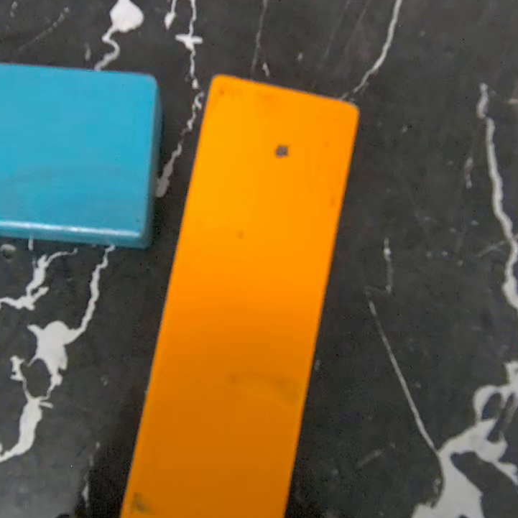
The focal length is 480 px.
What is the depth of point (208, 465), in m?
0.08
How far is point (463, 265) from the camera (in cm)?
10.0
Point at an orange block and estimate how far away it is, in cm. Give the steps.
Position in the image: (207, 491)
Endpoints: (161, 326), (312, 357)
Size in pixels = sqrt((312 - 161)^2 + (357 - 326)^2) = 154 px
Physical size ≈ 2.7 cm
Depth = focal length * physical size / size in pixels = 480 * 2.7 / 154 = 8.4 cm
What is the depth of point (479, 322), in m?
0.10
